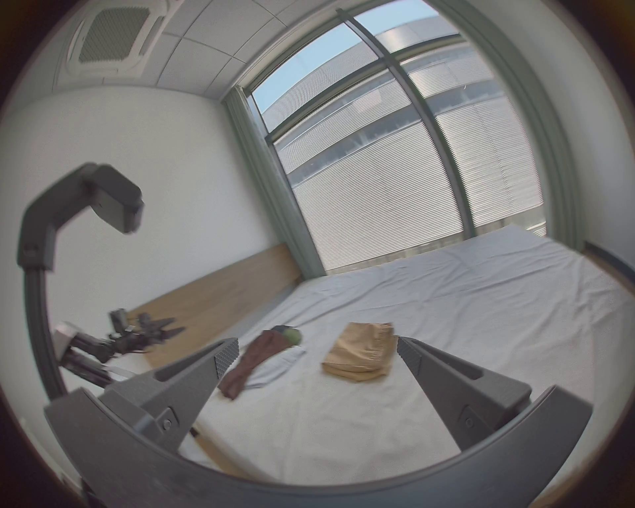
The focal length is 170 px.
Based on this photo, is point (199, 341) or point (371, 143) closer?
point (199, 341)

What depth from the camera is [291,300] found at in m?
1.384

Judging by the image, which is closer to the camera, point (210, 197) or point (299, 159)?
point (210, 197)

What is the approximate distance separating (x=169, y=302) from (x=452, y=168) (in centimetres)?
207.1

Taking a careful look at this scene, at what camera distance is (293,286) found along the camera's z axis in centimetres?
171.1

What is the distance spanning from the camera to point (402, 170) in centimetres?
123.1

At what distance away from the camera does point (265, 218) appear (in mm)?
1744

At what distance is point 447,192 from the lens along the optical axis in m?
1.124

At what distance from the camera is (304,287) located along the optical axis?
159.9 cm

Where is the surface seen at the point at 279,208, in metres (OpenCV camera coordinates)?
(-0.370, -0.453, 1.663)

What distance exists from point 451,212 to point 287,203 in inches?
57.65

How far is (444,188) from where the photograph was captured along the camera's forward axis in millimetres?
1129

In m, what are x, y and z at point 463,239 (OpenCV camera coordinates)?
(1.200, -0.119, 1.133)

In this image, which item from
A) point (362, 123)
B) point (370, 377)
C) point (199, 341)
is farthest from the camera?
point (362, 123)

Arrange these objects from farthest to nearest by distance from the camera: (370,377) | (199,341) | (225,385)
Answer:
1. (199,341)
2. (225,385)
3. (370,377)

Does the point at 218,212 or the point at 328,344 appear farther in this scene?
the point at 218,212

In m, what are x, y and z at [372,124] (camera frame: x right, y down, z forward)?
(0.473, -1.098, 1.207)

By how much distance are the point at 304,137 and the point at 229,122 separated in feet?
3.331

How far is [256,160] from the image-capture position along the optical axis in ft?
5.205

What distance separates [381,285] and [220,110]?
2.497 m

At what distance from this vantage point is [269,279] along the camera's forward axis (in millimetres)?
1475

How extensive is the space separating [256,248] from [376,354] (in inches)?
53.01

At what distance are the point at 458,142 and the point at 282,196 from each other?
156.9 cm
